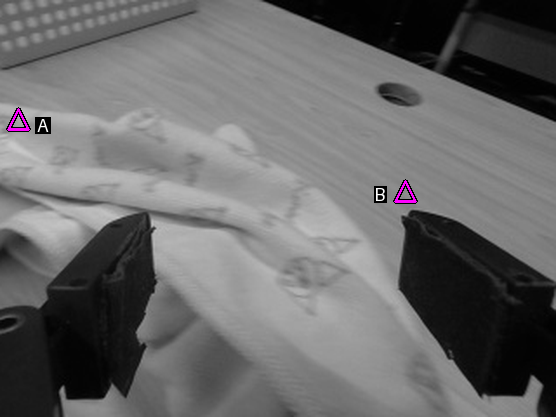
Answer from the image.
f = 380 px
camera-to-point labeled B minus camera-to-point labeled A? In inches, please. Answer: 2.9 inches
